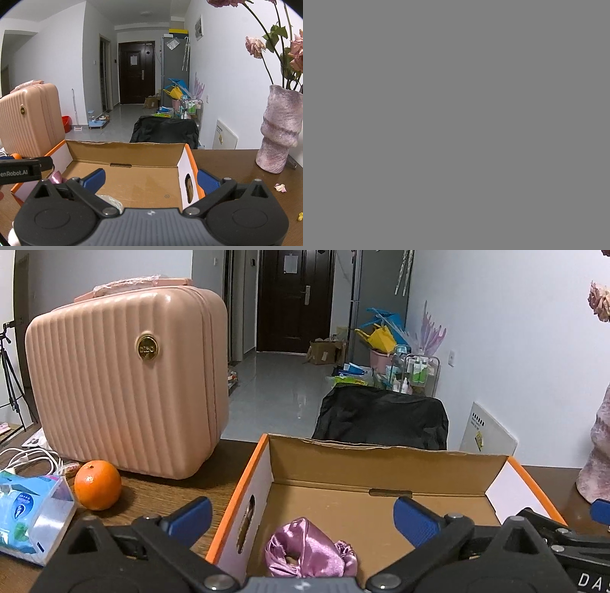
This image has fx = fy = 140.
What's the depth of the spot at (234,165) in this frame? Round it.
Roughly 35 cm.
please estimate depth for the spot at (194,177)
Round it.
Roughly 22 cm from the viewpoint.
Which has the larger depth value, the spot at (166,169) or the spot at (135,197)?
That's the spot at (166,169).
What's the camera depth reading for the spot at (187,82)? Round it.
Depth: 263 cm.
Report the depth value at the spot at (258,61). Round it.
It's 55 cm away.
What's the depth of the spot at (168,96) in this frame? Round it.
It's 268 cm away.
